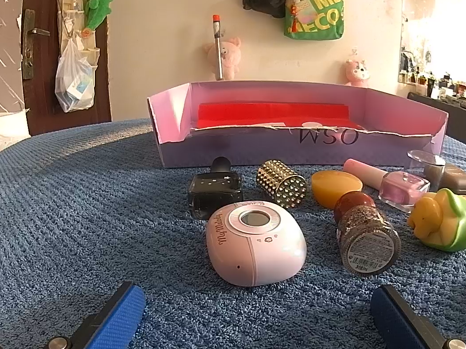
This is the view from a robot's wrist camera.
Operator: To push the glitter jar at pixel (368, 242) off the farther of the photo's left and right edges, which side of it do I poke, left or right?
Robot: right
Operator: If one arm comes in from the left edge of the photo and another from the right, which arm is nearer to the lilac box at pixel (395, 125), left or right?
Robot: right
Operator: Suppose a half-photo thumbnail must exclude the glitter jar. Which half, left or right, should it show?
Robot: left
Operator: Where should a highlight box go to cover the lilac box at pixel (395, 125), right or left?
Robot: right
Operator: If the camera may only move in a straight line, which of the glitter jar or the studded gold cylinder at pixel (287, 187) is the shorter trip to bump?
Robot: the glitter jar
Operator: In pixel coordinates where y counts downward from the top row, which of the studded gold cylinder at pixel (287, 187) or the glitter jar has the larger y value?
Robot: the glitter jar
